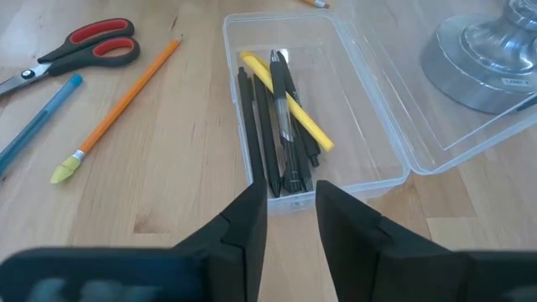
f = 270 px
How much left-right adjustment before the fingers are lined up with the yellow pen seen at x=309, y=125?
right by 1.0 inches
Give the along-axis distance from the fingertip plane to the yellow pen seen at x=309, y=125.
5.7 inches
